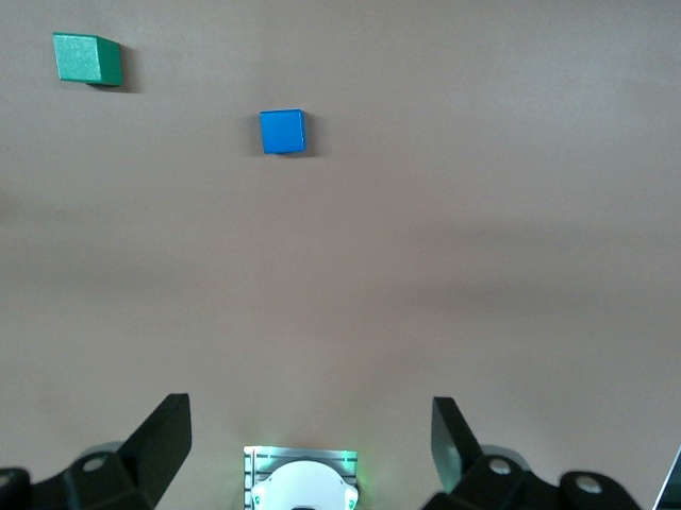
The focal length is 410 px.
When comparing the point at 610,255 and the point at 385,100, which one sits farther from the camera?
the point at 610,255

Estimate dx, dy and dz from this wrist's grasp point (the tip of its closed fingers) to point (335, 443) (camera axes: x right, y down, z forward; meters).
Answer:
(-0.002, 0.266, 0.550)

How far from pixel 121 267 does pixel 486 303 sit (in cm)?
55.0

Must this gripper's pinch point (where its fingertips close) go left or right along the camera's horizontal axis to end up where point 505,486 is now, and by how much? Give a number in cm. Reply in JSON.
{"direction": "right", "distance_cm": 5.0}

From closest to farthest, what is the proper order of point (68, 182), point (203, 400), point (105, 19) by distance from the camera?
point (105, 19)
point (68, 182)
point (203, 400)

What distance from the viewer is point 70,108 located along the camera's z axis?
531mm

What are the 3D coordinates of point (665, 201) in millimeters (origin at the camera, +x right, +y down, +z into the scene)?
(463, -80, 586)

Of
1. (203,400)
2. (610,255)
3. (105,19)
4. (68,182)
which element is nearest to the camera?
(105,19)

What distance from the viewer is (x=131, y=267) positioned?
60.3cm

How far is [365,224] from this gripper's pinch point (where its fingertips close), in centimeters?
44.0

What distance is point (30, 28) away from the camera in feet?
1.643

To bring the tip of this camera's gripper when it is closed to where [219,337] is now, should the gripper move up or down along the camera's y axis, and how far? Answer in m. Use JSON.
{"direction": "down", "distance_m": 0.066}

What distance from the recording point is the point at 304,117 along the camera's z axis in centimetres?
54.0

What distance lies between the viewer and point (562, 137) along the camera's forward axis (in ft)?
1.820

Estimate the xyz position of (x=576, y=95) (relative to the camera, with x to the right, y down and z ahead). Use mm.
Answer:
(307, -213, 538)

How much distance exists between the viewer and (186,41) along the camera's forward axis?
50.9 centimetres

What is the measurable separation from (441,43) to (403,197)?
0.655ft

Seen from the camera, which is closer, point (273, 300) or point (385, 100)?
point (385, 100)

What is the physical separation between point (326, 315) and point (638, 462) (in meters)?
0.638

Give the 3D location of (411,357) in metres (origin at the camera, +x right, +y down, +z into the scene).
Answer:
(0.109, 0.162, 0.660)

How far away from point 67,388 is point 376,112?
65.2cm

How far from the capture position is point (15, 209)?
0.572 m

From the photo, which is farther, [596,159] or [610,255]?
[610,255]

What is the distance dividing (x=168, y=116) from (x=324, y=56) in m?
0.216

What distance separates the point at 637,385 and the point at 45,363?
97.4 cm

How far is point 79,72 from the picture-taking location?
18.55 inches

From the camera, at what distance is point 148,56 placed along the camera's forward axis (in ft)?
1.684
